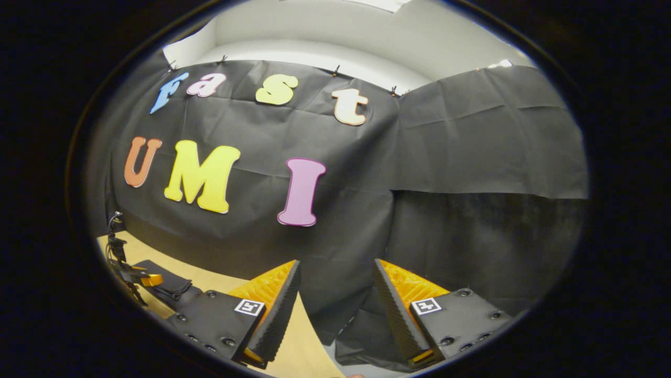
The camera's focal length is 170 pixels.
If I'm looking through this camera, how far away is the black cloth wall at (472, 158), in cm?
It's 46.1 centimeters away.

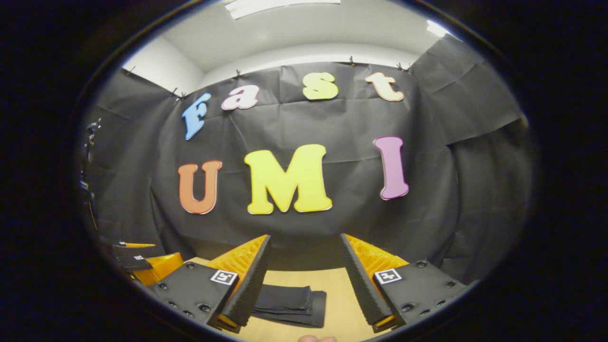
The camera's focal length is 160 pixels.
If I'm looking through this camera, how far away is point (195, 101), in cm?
It's 65.7 centimeters away.

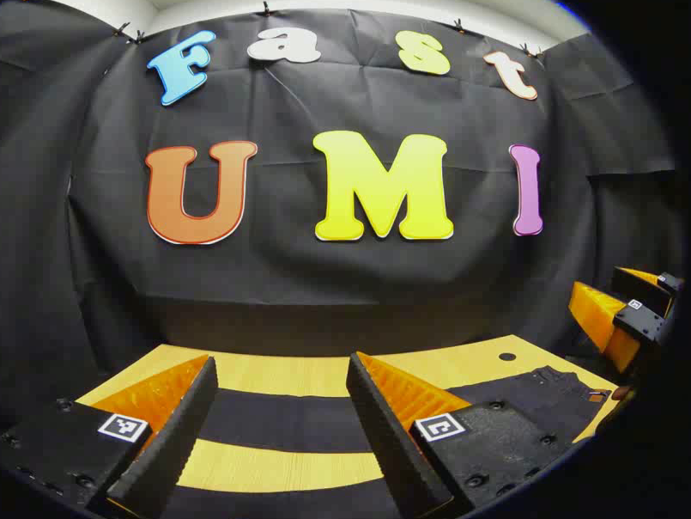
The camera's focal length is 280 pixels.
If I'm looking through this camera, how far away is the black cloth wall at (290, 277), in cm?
It's 58.3 centimeters away.

